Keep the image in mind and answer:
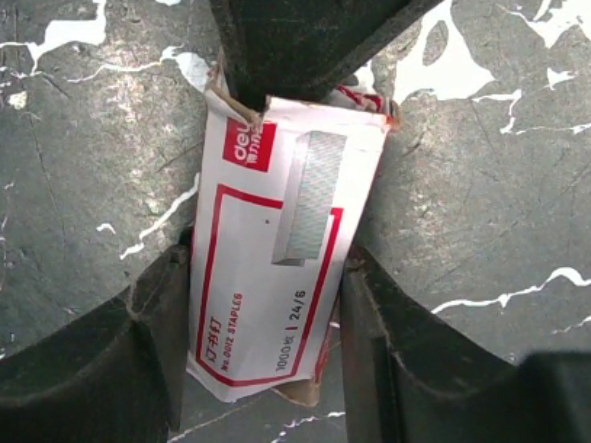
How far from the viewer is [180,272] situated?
12.6 cm

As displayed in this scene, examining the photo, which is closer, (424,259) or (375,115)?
(375,115)

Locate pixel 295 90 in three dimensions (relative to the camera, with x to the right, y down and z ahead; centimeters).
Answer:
(0.0, -2.5, 11.7)

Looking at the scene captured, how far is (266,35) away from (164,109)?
1.66 inches

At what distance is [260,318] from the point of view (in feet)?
0.440

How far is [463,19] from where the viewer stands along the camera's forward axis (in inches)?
5.33

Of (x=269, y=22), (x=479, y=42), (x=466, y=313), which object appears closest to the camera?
(x=269, y=22)

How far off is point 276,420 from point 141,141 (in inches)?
3.16

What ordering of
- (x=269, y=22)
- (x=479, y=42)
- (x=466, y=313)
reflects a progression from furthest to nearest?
(x=466, y=313) > (x=479, y=42) > (x=269, y=22)

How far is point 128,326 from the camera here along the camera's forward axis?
95 mm

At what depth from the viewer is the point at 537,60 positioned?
138mm

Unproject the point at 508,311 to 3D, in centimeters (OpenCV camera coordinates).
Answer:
(5.3, 2.2, 15.8)

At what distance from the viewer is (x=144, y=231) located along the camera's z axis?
15.2 centimetres

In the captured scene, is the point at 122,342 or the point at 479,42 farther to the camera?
the point at 479,42

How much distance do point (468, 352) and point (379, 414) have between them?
0.61 inches

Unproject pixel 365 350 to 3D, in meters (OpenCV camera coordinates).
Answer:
(0.010, 0.018, 0.092)

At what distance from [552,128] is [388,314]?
73 mm

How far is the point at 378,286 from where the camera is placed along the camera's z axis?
4.47 inches

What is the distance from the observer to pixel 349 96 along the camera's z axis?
12.4cm

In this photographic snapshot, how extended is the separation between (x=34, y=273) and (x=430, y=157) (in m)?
0.100

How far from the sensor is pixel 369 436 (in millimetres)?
86
